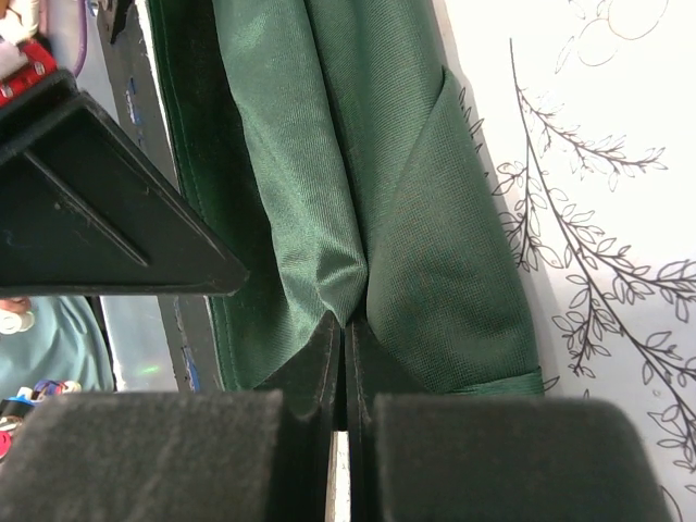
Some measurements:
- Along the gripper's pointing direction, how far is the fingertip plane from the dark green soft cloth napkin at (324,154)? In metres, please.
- 0.027 m
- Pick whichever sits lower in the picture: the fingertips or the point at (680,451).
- the point at (680,451)
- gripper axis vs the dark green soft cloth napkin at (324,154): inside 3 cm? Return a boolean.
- false
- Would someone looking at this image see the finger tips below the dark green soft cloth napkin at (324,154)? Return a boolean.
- true
